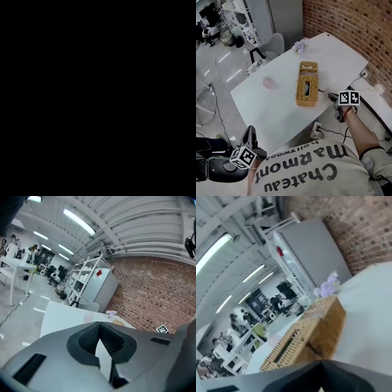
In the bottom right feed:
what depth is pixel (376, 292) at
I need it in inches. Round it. Around 11 in.
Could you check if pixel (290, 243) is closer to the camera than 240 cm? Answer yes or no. Yes.
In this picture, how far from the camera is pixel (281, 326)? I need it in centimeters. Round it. 346 cm.
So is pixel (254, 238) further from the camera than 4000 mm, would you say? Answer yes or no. No.
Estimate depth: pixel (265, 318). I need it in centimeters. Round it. Approximately 534 cm.
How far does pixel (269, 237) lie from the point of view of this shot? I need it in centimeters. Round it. Roughly 153 cm from the viewpoint.
